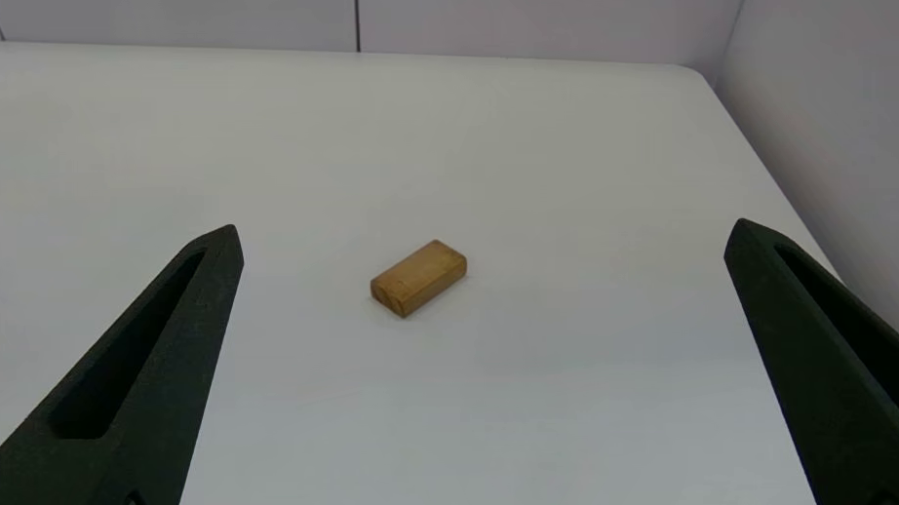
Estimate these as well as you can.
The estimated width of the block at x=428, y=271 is 3 cm.
